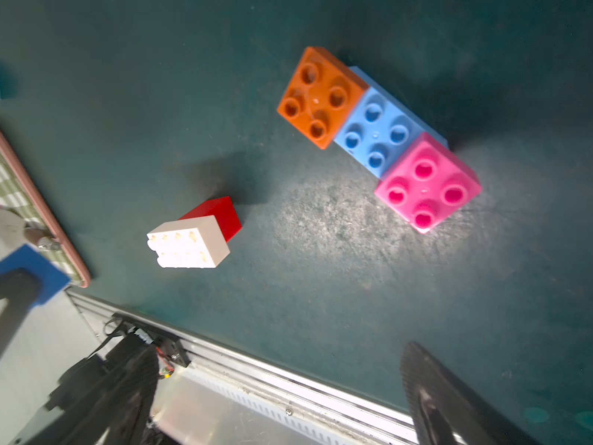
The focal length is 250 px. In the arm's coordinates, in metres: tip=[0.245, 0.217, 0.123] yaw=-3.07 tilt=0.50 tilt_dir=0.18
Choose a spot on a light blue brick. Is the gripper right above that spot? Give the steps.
Light blue brick: at (383, 127)
Going straight down, the gripper lands at: (347, 221)
Offset right in the picture ~ 0.013 m
Offset up in the picture ~ 0.066 m
Picture right, in the arm's axes = (cos(yaw), sin(yaw)) = (cos(-3.07), sin(-3.07)) = (-0.997, -0.072)
Picture up, in the arm's axes = (-sin(yaw), cos(yaw)) = (0.072, -0.997)
Move = offset right * picture right + offset up * picture up = 0.013 * (-0.997, -0.072) + 0.066 * (0.072, -0.997) = (-0.008, -0.067) m
Goal = tip + move = (0.245, 0.217) + (-0.008, -0.067) = (0.237, 0.150) m
Distance to move = sqrt((-0.008)**2 + (-0.067)**2) = 0.067 m
Lined up (within 0.02 m)? 0.067 >= 0.02, so no
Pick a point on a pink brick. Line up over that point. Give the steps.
Pink brick: at (429, 184)
Going straight down, the gripper lands at: (347, 221)
Offset right in the picture ~ 0.040 m
Offset up in the picture ~ 0.048 m
Picture right, in the arm's axes = (cos(yaw), sin(yaw)) = (cos(-3.07), sin(-3.07)) = (-0.997, -0.072)
Picture up, in the arm's axes = (-sin(yaw), cos(yaw)) = (0.072, -0.997)
Move = offset right * picture right + offset up * picture up = 0.040 * (-0.997, -0.072) + 0.048 * (0.072, -0.997) = (-0.036, -0.051) m
Goal = tip + move = (0.245, 0.217) + (-0.036, -0.051) = (0.209, 0.166) m
Distance to move = sqrt((-0.036)**2 + (-0.051)**2) = 0.062 m
Lined up before the move (within 0.02 m)? 0.062 >= 0.02, so no
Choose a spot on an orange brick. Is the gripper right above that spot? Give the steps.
Orange brick: at (325, 90)
Going straight down, the gripper lands at: (347, 221)
Offset right in the picture ~ -0.013 m
Offset up in the picture ~ 0.083 m
Picture right, in the arm's axes = (cos(yaw), sin(yaw)) = (cos(-3.07), sin(-3.07)) = (-0.997, -0.072)
Picture up, in the arm's axes = (-sin(yaw), cos(yaw)) = (0.072, -0.997)
Move = offset right * picture right + offset up * picture up = -0.013 * (-0.997, -0.072) + 0.083 * (0.072, -0.997) = (0.019, -0.082) m
Goal = tip + move = (0.245, 0.217) + (0.019, -0.082) = (0.264, 0.135) m
Distance to move = sqrt(0.019**2 + (-0.082)**2) = 0.084 m
Lined up (within 0.02 m)? 0.084 >= 0.02, so no
